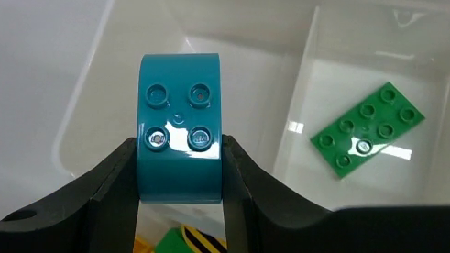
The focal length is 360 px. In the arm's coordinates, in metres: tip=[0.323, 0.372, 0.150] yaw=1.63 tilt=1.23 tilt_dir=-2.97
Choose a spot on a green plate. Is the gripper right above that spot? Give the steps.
Green plate: at (367, 127)
Spot straight below the gripper: (181, 144)
Error right in the picture ≈ 0.086 m
Error up in the picture ≈ 0.026 m
Picture right, in the arm's axes = (cos(yaw), sin(yaw)) = (cos(1.63), sin(1.63)) = (-0.059, 0.998)
Picture up, in the arm's axes = (-sin(yaw), cos(yaw)) = (-0.998, -0.059)
Move = error right * picture right + error up * picture up = 0.086 * (-0.059, 0.998) + 0.026 * (-0.998, -0.059) = (-0.031, 0.084) m
Goal = tip + move = (0.323, 0.372) + (-0.031, 0.084) = (0.292, 0.456) m
Distance to move = sqrt((-0.031)^2 + 0.084^2) = 0.090 m
Lined up (within 0.02 m)? 0.090 >= 0.02, so no
